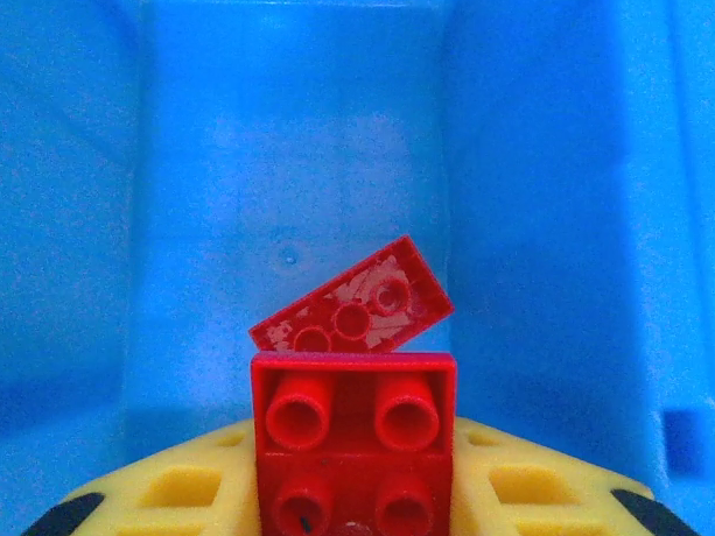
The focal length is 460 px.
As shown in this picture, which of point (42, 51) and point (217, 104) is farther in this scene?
point (217, 104)

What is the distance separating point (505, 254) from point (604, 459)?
0.06 meters

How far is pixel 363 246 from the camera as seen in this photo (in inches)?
7.15

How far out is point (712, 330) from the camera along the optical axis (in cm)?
7.4

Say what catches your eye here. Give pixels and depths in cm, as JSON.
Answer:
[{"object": "compartment floor", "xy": [275, 164], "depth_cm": 18.5}, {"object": "flat red brick", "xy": [351, 310], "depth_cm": 14.4}]

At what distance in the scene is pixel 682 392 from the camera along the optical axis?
73mm

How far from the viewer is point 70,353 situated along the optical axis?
0.14 metres

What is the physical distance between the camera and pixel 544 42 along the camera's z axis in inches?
4.18

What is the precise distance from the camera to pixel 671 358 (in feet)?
0.24

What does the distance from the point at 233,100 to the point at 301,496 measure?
0.537 ft

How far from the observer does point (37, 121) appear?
0.13m

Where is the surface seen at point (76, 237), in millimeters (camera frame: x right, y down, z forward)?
(-90, -10, 144)

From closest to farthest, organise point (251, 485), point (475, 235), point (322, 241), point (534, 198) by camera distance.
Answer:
point (251, 485)
point (534, 198)
point (475, 235)
point (322, 241)

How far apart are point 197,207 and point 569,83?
0.457 feet

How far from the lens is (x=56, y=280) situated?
0.439ft

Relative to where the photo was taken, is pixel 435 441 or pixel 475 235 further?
pixel 475 235

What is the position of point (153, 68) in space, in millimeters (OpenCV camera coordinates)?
(-85, -83, 188)

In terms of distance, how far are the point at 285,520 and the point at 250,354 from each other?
108 millimetres
